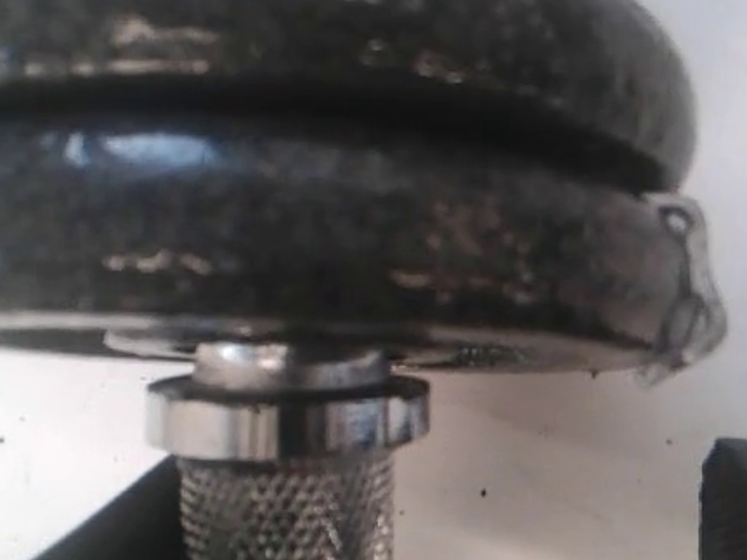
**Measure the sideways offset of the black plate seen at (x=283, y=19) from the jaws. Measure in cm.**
left by 1.3 cm

